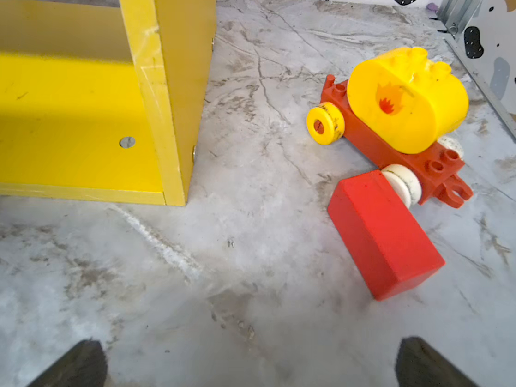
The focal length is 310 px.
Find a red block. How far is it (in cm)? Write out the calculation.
Location: (395, 254)
Edges: (349, 252), (410, 212)
Size in the image = sqrt((410 - 349)**2 + (252 - 212)**2) = 73 px
Actual size ~ 3.8 cm
Distance = focal length * actual size / size in the image = 310 * 3.8 / 73 = 16.1 cm
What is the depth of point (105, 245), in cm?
17.3
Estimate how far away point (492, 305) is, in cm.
17.0
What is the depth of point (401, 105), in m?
0.177
